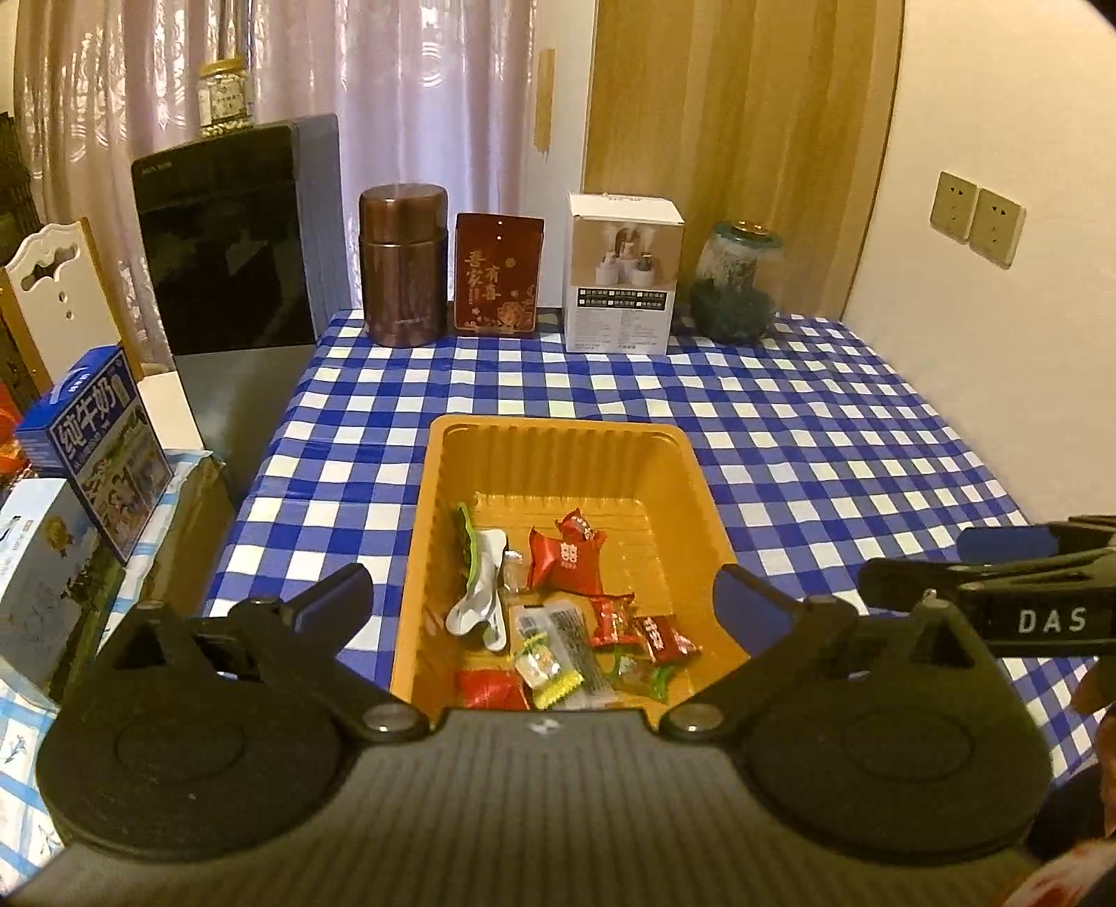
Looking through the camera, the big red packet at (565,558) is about 36.8 cm away.
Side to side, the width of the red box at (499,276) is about 10.7 cm.
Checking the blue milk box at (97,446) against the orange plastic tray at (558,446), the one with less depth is the orange plastic tray.
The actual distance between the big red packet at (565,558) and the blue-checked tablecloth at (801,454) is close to 32.2 cm.
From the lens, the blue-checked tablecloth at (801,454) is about 52.7 cm away.
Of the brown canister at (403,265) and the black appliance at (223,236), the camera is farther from the black appliance.
